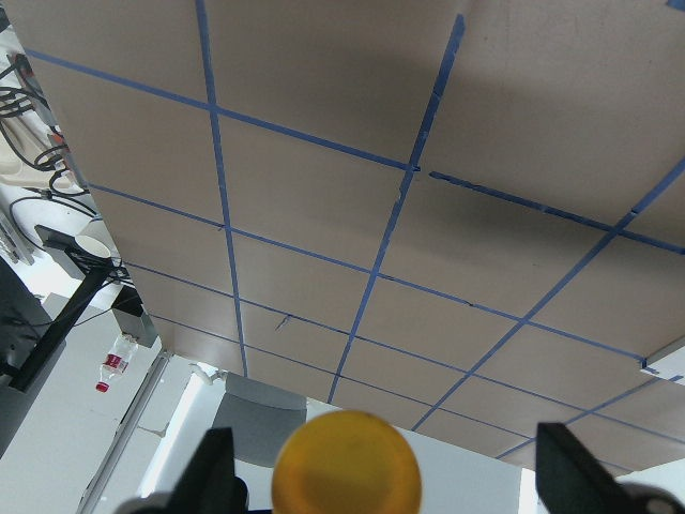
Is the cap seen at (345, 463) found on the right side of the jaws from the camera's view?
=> No
